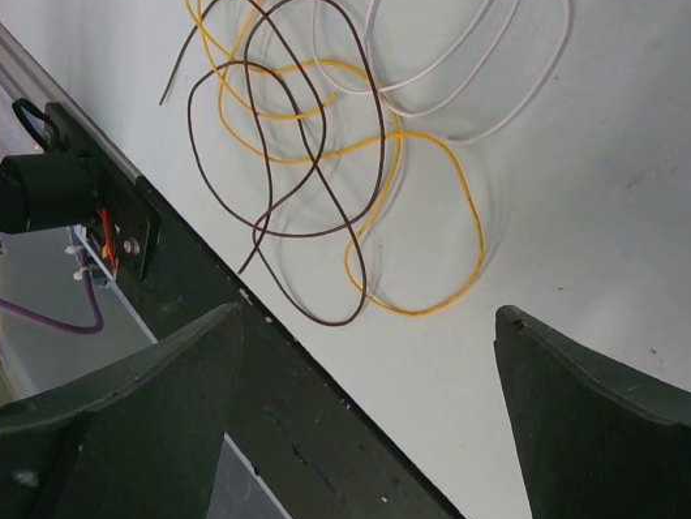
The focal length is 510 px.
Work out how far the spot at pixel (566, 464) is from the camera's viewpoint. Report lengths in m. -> approx. 0.094 m
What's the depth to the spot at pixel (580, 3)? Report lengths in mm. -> approx. 174 mm
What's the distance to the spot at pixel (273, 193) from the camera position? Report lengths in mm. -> approx. 309 mm
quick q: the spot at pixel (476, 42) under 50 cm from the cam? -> yes
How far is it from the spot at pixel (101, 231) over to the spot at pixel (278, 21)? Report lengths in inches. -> approx. 11.0 in
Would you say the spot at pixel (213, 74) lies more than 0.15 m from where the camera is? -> yes
